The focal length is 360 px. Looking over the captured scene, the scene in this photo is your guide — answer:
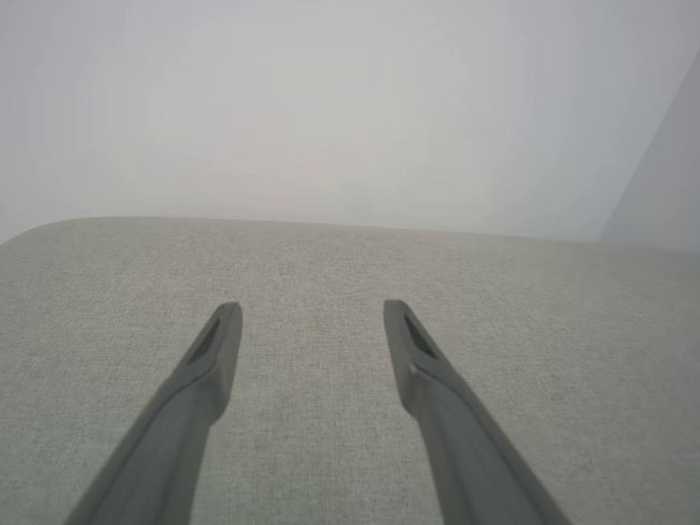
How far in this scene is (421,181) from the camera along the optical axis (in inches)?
25.61

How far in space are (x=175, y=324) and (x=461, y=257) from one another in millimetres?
297

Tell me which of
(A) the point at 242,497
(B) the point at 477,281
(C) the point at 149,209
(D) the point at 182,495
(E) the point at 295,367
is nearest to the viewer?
(D) the point at 182,495

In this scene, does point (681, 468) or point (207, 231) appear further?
point (207, 231)

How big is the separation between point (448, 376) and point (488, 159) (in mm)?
647

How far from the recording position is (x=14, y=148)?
510mm

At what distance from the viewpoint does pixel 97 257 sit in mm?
332

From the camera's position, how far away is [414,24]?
0.509 m

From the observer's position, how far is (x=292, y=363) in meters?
0.243

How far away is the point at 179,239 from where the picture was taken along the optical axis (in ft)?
1.230

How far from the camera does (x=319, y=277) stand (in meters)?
0.333

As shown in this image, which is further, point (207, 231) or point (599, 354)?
point (207, 231)

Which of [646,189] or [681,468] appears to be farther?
[646,189]

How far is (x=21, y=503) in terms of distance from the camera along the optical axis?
0.153 meters

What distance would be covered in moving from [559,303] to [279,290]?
0.257 m

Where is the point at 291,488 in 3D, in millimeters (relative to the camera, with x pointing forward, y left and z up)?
(182, 30, -116)

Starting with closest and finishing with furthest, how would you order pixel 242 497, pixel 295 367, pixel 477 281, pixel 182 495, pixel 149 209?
1. pixel 182 495
2. pixel 242 497
3. pixel 295 367
4. pixel 477 281
5. pixel 149 209

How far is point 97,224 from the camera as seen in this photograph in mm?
393

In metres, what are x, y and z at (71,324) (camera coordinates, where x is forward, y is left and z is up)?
(0.252, 0.213, -0.048)

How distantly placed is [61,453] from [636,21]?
0.855 meters

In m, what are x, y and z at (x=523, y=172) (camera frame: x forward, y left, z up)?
(0.670, -0.315, 0.166)

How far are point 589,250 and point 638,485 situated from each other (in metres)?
0.332

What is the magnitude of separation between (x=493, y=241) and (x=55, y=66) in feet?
2.156
